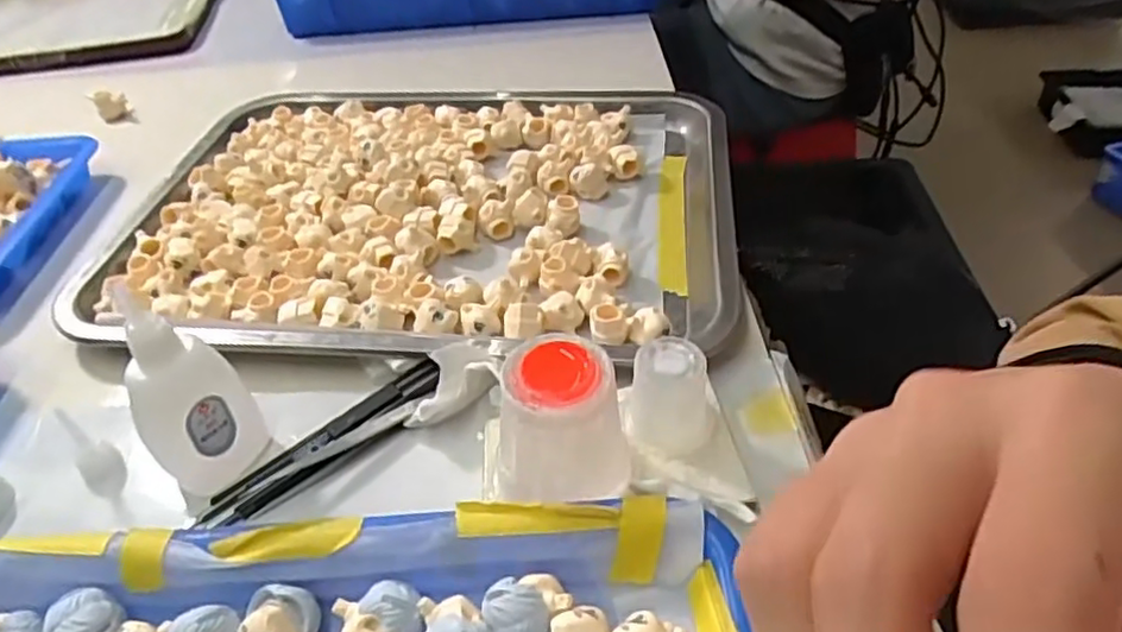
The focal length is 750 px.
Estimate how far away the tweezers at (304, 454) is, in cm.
32.4
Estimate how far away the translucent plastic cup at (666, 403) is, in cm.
30.7
